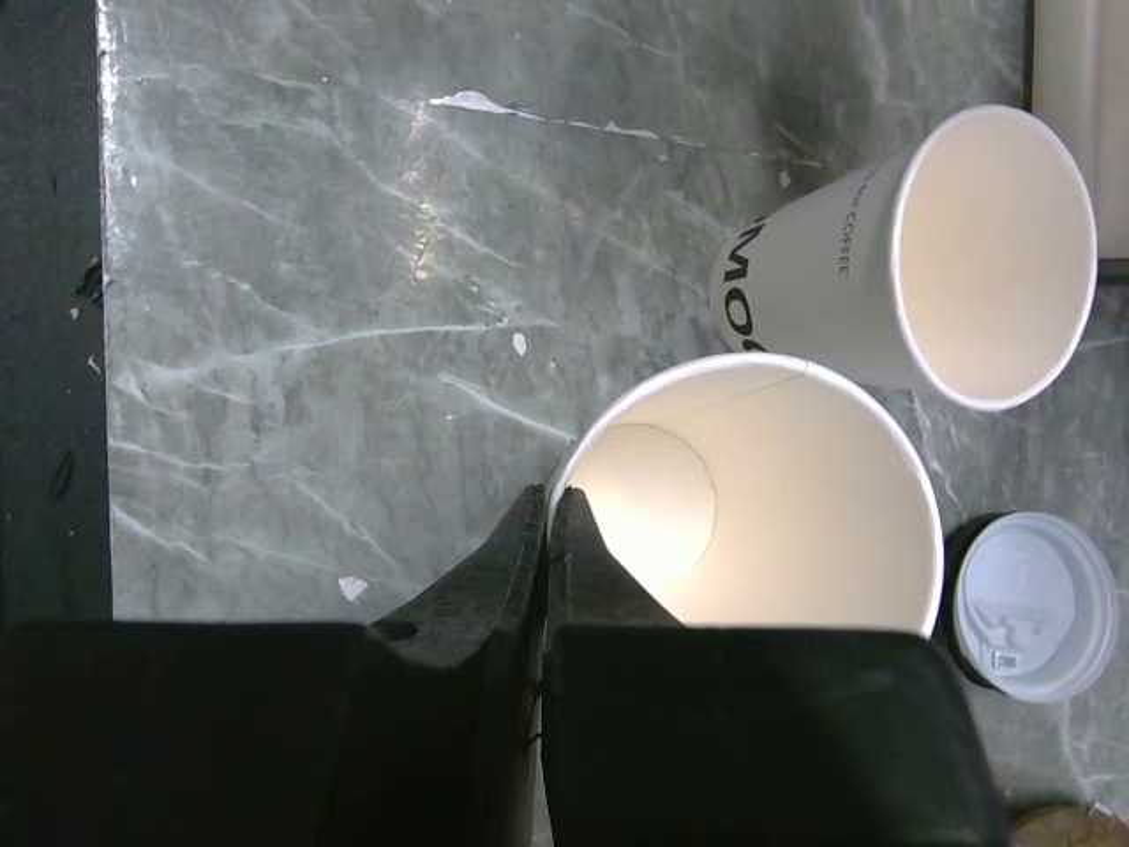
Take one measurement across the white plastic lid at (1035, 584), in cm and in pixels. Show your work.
Actual size ≈ 9.2 cm
Edge pixels: (1035, 512), (1035, 701)
Apparent size = 701 - 512 = 189 px
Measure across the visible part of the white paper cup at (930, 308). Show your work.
Actual size ≈ 8.2 cm
Edge pixels: (857, 172), (985, 409)
Apparent size = sqrt((985 - 857)^2 + (409 - 172)^2) = 269 px
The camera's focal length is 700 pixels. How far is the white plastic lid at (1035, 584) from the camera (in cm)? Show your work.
Depth = focal length * actual size / apparent size = 700 * 9.2 / 189 = 34.1 cm
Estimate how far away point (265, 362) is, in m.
0.229
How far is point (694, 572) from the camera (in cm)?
19.1
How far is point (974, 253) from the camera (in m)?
0.243
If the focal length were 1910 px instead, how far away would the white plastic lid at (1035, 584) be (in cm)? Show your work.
Depth = focal length * actual size / apparent size = 1910 * 9.2 / 189 = 93.0 cm
